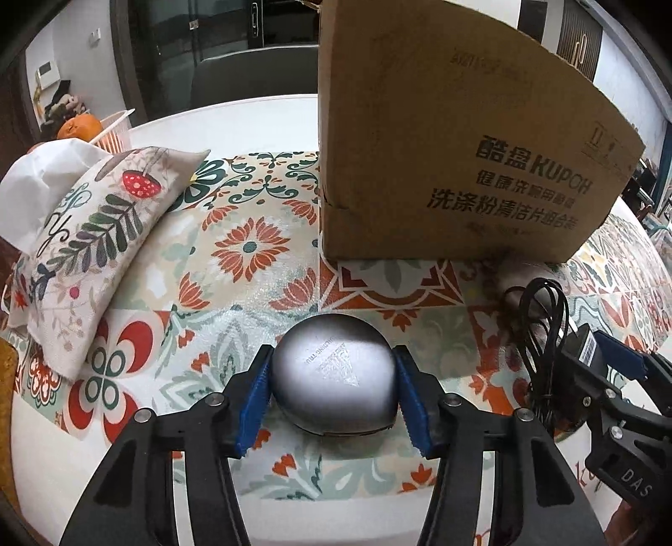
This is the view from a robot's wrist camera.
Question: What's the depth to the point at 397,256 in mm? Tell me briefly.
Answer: 159 mm or so.

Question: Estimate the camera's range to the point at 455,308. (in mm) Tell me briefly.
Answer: Its depth is about 145 mm.

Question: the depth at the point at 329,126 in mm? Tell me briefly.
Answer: Depth: 87 mm.

